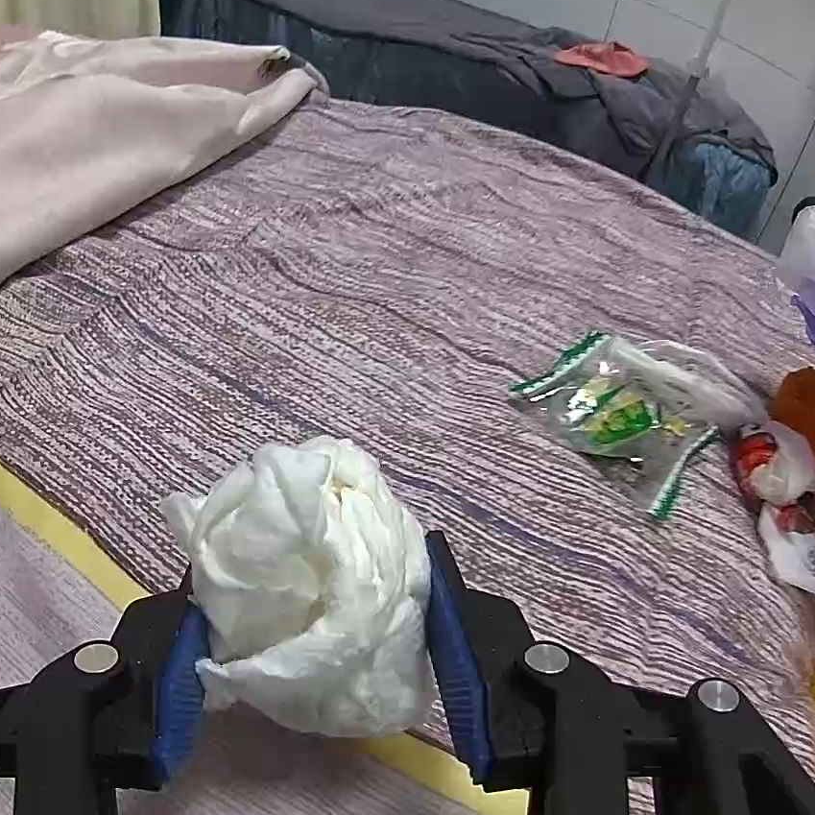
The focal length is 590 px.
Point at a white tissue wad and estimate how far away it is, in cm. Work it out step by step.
Location: (310, 567)
Endpoints: (206, 616), (428, 567)
Size in pixels = sqrt((428 - 206)**2 + (616 - 567)**2) = 227 px
Physical size ~ 4.1 cm
Depth = focal length * physical size / size in pixels = 590 * 4.1 / 227 = 10.7 cm
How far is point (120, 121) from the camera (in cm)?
30.9
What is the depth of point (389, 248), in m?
0.309
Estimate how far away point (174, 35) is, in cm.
153.3
